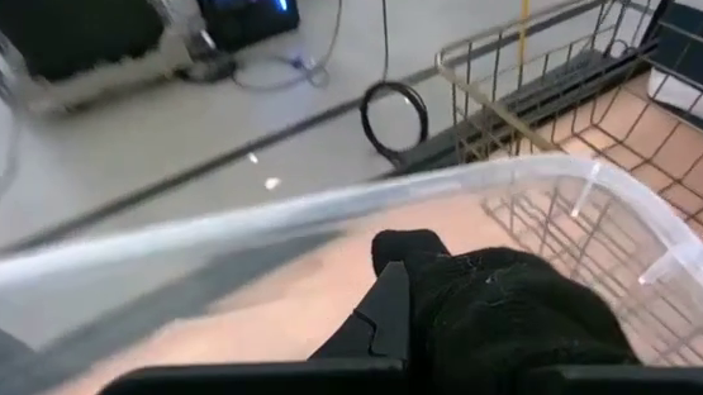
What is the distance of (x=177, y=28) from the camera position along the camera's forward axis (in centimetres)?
219.1

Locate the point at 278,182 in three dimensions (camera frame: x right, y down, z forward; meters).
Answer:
(-0.272, -0.053, 1.546)

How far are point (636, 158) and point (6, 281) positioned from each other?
0.418m

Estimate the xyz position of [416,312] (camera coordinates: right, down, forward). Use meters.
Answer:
(0.013, 0.023, 0.083)

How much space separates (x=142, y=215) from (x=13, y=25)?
0.981 meters

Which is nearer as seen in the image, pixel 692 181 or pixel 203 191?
pixel 692 181

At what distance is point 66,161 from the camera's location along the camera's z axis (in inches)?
68.68

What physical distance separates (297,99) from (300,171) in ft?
1.574

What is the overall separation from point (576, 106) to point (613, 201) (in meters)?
0.281

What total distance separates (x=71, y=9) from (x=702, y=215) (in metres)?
2.199

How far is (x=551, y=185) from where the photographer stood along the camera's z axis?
0.153 meters

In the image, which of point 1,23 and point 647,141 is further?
point 1,23

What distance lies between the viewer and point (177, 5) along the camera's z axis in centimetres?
225.1

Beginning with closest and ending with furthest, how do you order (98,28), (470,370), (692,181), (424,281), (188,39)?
(470,370) → (424,281) → (692,181) → (98,28) → (188,39)

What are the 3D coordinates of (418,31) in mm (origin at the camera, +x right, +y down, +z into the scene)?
(368, -908, 2233)

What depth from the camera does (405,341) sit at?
0.065 meters

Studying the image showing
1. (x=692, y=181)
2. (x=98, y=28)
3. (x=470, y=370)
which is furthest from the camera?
(x=98, y=28)

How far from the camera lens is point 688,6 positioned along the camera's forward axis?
310 millimetres

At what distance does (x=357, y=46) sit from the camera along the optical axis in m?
2.173

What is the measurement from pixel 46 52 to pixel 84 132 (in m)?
0.355

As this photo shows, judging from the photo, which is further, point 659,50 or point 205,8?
point 205,8

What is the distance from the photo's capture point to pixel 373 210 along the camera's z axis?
5.88 inches

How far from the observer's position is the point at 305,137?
1.709m
